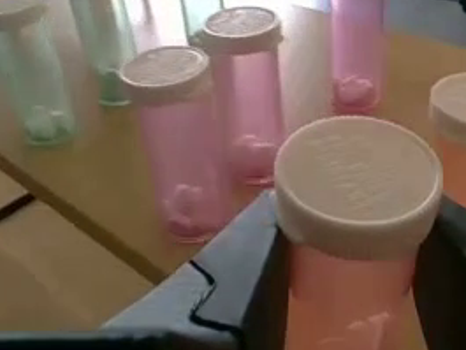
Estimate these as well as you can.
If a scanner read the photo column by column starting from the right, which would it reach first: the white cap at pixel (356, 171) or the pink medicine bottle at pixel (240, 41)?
the white cap
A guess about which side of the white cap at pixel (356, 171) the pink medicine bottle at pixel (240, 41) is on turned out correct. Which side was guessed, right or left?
left
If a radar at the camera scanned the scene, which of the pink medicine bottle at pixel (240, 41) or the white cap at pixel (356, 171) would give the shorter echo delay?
the white cap
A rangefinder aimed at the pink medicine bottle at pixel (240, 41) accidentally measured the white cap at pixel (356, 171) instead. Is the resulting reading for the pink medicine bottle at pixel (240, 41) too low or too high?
too low
